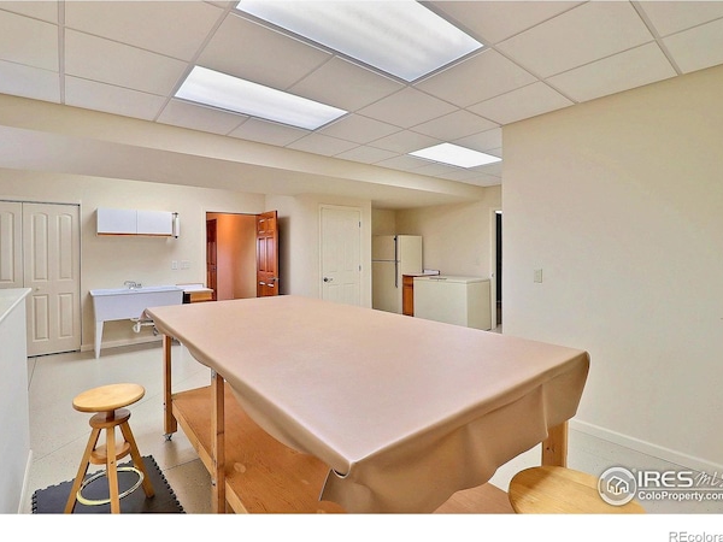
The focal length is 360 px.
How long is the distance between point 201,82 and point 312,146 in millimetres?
1333

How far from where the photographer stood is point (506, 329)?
303 cm

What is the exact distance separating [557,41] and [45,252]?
5.78 m

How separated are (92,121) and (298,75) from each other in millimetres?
1659

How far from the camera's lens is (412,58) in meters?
2.06

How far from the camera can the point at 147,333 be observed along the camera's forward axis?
5250mm

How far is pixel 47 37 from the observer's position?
1776 millimetres

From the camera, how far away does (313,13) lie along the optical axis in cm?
166

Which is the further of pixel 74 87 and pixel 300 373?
pixel 74 87

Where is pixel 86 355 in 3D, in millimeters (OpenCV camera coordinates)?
(-3506, 1081, 4526)

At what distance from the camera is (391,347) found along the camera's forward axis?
5.01 feet

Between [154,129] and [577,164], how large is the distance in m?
3.29

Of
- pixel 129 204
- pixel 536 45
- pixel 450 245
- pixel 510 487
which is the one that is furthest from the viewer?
pixel 450 245

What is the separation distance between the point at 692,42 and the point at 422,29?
1.38 metres

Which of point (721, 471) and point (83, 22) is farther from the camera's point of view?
point (721, 471)

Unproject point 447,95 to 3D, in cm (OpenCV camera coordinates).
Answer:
(60, -121, 247)

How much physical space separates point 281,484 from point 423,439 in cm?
106

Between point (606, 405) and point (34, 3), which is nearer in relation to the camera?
point (34, 3)

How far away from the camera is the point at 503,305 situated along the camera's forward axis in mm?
3104

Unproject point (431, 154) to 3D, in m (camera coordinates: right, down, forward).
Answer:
(0.79, -1.31, 4.02)

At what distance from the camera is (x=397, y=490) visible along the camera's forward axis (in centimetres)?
78

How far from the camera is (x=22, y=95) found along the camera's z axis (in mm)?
2363

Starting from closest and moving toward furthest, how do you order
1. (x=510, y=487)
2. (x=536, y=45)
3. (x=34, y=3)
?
(x=510, y=487) → (x=34, y=3) → (x=536, y=45)
